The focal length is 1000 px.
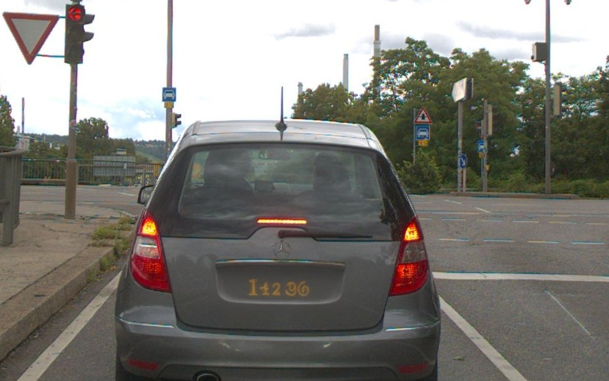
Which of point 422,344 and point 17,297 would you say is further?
point 17,297

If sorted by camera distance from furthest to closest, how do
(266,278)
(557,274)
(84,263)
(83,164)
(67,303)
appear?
(83,164) → (557,274) → (84,263) → (67,303) → (266,278)

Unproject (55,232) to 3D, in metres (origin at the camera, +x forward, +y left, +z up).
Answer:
(13.32, 3.31, -0.52)

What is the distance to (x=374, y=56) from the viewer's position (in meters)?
76.3

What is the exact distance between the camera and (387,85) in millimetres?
75136

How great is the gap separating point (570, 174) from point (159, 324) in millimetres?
49180

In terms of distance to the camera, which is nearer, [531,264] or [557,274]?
[557,274]

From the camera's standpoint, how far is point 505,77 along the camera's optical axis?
56.9m

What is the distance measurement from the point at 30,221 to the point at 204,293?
10.3 meters

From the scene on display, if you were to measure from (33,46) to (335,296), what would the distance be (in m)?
11.0

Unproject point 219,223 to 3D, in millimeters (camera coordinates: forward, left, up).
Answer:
(5092, 430, -160)

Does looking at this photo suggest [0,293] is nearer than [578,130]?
Yes

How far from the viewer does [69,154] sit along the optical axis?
38.3 m

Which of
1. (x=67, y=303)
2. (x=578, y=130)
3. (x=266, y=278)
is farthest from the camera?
(x=578, y=130)

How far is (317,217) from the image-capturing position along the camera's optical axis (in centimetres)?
550

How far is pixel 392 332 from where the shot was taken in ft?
16.9

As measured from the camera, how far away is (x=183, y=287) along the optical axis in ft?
16.3

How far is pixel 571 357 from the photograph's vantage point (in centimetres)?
717

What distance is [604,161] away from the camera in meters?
59.4

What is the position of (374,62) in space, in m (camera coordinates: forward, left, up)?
(76.37, -5.34, 9.35)

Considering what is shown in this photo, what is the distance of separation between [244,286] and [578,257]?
9066 mm

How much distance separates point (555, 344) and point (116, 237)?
6672mm

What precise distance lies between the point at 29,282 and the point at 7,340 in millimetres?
2355
